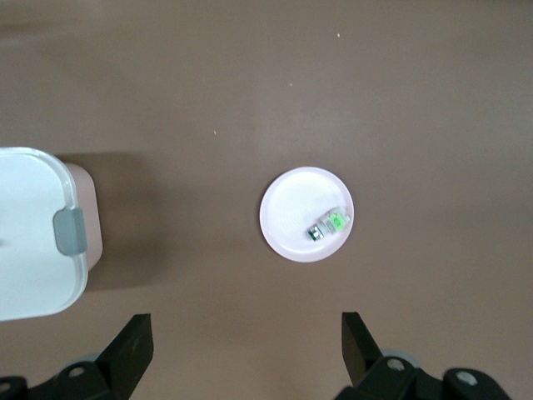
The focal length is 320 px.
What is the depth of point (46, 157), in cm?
43.7
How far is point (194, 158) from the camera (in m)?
0.601
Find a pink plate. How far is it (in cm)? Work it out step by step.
Position in the image: (291, 209)
Edges: (259, 214), (354, 214)
Size in pixels = 354 - 259 = 95 px
Physical size: about 18.6 cm
Distance from the camera = focal length * physical size / size in pixels = 320 * 18.6 / 95 = 62.7 cm
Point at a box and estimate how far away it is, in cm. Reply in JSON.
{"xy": [33, 251], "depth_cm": 44.4}
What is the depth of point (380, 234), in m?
0.657
